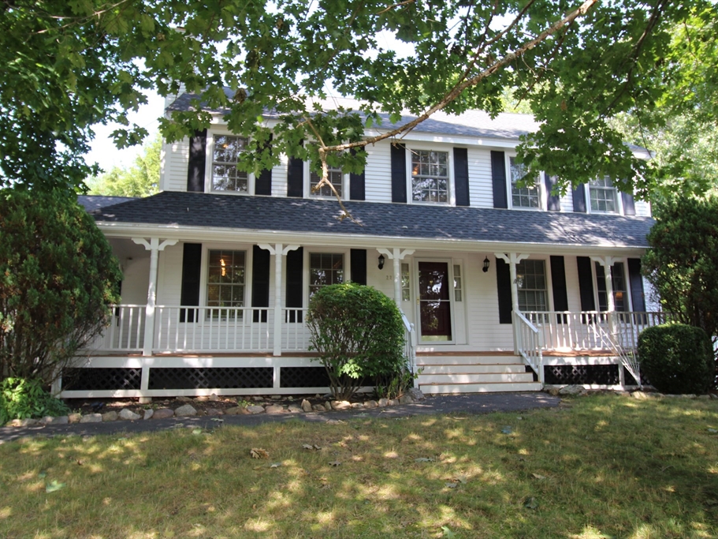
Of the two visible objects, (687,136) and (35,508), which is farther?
(687,136)

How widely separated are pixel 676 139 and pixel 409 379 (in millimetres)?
20177

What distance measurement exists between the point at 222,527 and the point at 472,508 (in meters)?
1.80

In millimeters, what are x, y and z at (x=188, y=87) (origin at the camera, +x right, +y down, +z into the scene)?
(-1778, -1900, 5248)

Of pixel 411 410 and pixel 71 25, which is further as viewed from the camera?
pixel 411 410

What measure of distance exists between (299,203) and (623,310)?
8.11 metres

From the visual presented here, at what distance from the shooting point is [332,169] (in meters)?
12.0

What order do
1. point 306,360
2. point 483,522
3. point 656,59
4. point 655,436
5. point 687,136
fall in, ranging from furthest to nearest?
point 687,136 > point 306,360 > point 656,59 > point 655,436 > point 483,522

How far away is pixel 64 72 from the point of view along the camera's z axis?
5.00 metres

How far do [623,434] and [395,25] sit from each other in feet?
18.1

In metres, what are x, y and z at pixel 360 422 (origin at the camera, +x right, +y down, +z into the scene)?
(0.02, 1.95, 6.43)

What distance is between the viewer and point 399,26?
242 inches

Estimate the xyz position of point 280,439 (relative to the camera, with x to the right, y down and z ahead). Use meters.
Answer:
(-0.86, 1.84, 5.48)

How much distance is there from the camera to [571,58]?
6633mm

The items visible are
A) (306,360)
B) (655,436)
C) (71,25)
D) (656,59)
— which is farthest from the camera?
(306,360)

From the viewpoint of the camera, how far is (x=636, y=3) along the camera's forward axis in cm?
654

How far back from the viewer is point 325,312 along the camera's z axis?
8.51 meters

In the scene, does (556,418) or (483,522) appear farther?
(556,418)

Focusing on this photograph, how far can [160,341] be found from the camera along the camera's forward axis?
30.9 ft

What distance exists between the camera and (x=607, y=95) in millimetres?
7204

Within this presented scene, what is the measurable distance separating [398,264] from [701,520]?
7119 millimetres

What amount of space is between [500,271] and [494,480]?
319 inches

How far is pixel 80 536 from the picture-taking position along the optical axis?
3.31 m
